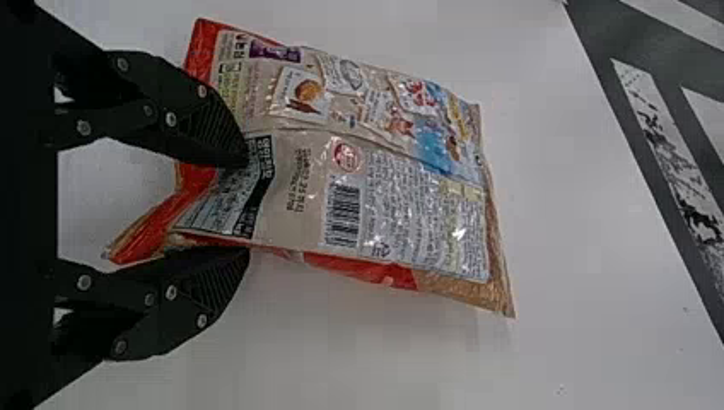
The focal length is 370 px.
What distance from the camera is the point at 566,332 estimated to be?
27.5 centimetres

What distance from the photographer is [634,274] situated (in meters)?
0.334

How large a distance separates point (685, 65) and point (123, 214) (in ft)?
12.735

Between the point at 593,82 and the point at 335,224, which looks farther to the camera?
the point at 593,82

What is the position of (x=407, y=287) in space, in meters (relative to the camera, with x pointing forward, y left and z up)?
(0.209, -0.022, -0.048)

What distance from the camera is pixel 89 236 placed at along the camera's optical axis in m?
0.183

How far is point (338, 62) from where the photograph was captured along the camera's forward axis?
9.31 inches

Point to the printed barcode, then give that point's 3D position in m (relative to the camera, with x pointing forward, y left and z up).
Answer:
[344,210], at (0.185, 0.012, -0.004)

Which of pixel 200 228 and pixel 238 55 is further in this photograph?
pixel 238 55

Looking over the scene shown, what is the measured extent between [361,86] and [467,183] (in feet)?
0.299

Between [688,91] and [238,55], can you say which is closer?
[238,55]

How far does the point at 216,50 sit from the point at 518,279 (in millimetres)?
259

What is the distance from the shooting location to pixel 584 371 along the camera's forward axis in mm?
266

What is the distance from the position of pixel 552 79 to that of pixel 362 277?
368 millimetres

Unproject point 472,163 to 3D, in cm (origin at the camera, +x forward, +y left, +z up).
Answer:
(25.2, -7.1, 2.7)

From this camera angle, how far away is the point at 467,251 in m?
0.218

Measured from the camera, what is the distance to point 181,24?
0.259 m

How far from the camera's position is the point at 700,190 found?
2.073 meters
